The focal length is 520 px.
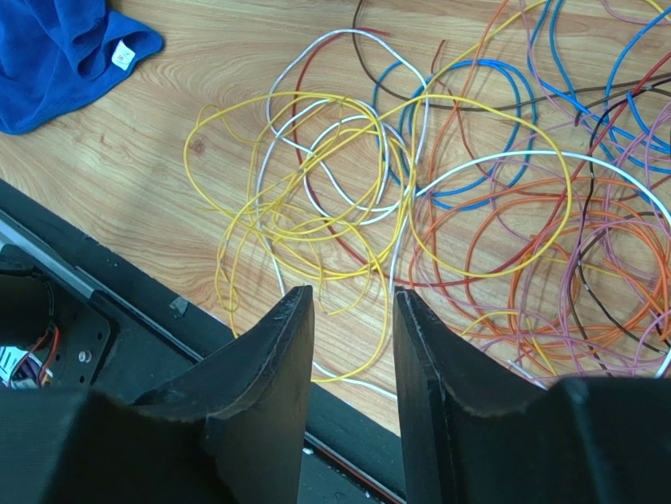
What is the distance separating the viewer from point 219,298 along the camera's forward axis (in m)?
0.398

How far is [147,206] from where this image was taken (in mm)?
456

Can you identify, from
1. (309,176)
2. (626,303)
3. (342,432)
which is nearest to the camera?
(626,303)

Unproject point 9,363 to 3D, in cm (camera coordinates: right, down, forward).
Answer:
(-31.6, 10.7, 50.9)

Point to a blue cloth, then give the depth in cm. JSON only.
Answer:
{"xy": [53, 27], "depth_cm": 52.8}

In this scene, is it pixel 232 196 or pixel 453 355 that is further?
pixel 232 196

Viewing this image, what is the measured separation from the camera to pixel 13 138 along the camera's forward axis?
584mm

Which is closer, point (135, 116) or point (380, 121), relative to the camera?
point (380, 121)

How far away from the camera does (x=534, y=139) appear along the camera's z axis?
0.972 feet

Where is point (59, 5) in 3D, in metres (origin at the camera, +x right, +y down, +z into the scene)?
(-0.268, -0.239, 0.500)

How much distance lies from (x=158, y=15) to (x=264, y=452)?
514mm

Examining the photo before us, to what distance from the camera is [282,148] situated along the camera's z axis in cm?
39.0

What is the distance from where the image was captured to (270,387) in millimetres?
78

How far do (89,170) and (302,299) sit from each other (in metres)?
0.449

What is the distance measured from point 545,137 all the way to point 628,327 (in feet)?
0.347

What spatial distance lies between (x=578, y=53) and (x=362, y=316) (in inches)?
8.06

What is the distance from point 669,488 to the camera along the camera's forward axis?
0.030m

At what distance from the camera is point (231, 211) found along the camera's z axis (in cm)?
40.5
